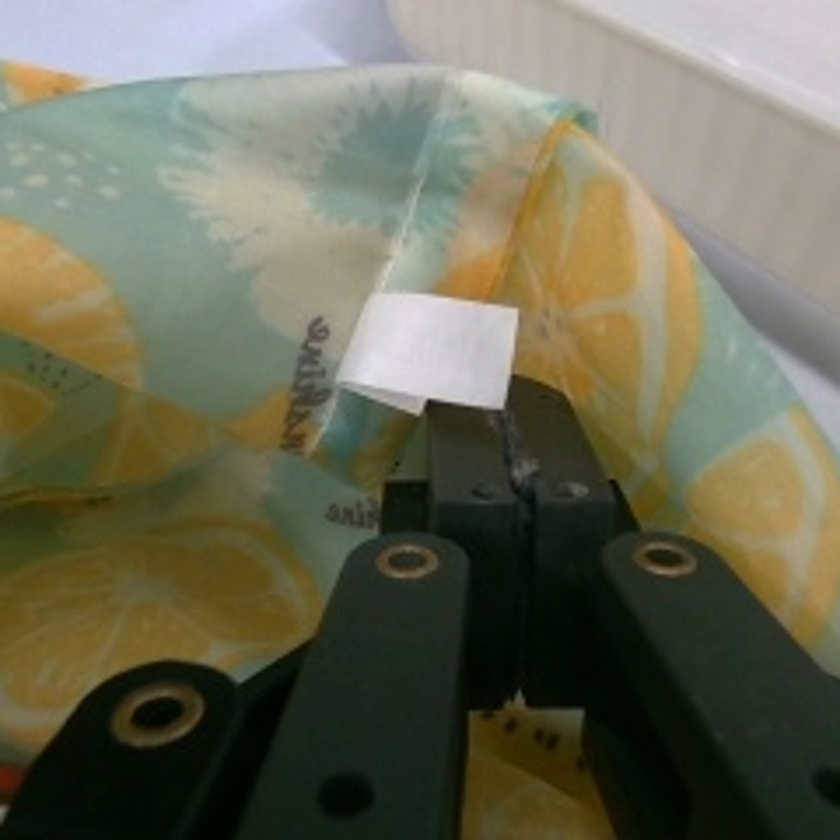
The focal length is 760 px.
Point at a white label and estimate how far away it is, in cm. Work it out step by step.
Position in the image: (432, 351)
Edge pixels: (352, 344), (508, 367)
Apparent size = √((508 − 352)² + (367 − 344)²) = 158 px
Actual size ≈ 2.0 cm
Depth = focal length × actual size / apparent size = 760 × 2.0 / 158 = 9.6 cm
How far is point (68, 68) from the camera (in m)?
0.214
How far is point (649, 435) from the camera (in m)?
0.089
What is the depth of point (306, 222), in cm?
10.3
